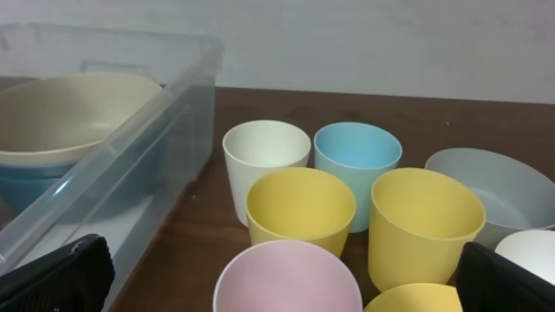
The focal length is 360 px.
Is the gripper to the left of the blue bowl at column 9, row 185 in the image?
[1] Yes
[2] No
Answer:
2
How far should I advance the hand so its fingertips are level with the blue bowl at column 9, row 185?
[1] 3.7 inches
[2] 2.2 inches
[3] 10.5 inches
[4] 6.3 inches
Answer:
4
